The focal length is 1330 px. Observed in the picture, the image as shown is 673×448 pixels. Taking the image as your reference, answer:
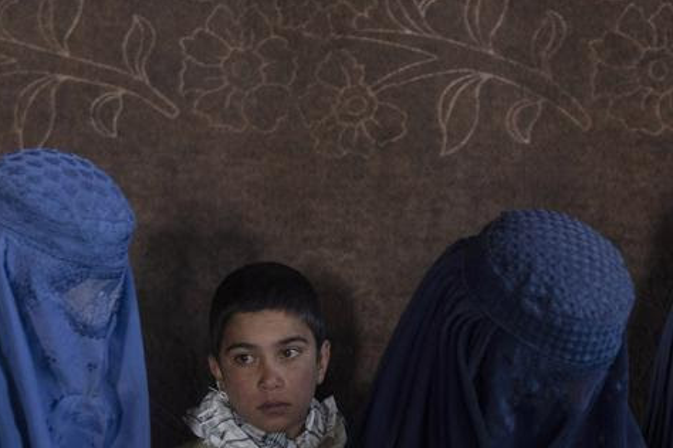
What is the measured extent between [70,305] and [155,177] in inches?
36.1

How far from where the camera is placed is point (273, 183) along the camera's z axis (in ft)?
10.3

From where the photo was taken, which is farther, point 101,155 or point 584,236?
point 101,155

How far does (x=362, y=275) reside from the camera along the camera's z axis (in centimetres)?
313

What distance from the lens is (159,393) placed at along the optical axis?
311 cm

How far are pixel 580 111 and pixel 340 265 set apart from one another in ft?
2.21

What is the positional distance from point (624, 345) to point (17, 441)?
1063 mm

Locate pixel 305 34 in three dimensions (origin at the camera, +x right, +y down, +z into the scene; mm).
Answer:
(-72, -447, 3129)

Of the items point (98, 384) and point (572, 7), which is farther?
point (572, 7)

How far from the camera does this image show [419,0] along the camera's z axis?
3.14 metres

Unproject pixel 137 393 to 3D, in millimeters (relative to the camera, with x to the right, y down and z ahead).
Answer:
(-357, 303, 2380)

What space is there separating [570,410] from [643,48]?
1148 mm

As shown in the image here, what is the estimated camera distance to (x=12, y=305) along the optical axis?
211 cm

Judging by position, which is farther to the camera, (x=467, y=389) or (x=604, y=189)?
(x=604, y=189)

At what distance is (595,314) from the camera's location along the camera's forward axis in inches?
88.0

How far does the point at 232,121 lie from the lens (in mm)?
3118

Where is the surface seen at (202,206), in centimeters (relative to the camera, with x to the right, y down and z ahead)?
(-32, -4, 312)

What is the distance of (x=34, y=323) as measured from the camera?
2.16 meters

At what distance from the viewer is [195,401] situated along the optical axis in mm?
3116

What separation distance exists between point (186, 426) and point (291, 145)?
2.28ft

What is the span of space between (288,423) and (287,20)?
983 mm
